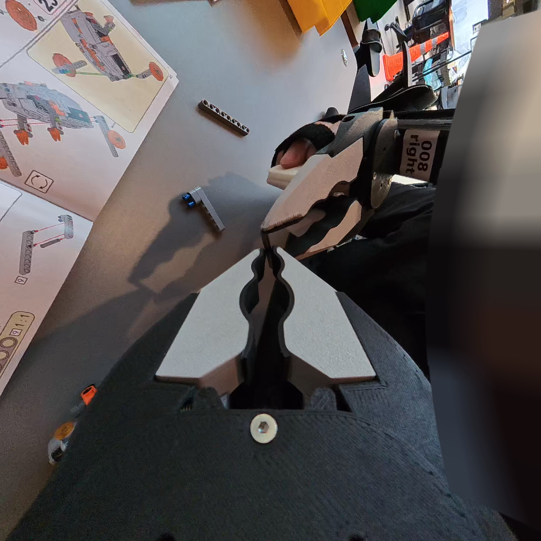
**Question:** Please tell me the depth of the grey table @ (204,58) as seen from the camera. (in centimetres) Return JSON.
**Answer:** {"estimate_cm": 26.7}

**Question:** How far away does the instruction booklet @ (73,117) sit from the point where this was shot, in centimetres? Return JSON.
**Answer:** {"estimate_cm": 17.2}

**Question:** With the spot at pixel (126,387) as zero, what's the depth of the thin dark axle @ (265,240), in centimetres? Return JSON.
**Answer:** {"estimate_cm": 8.0}

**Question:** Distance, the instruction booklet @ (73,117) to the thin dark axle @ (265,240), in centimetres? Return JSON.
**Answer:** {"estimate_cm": 17.9}

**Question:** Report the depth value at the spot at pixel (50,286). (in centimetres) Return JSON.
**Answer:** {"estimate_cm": 15.1}

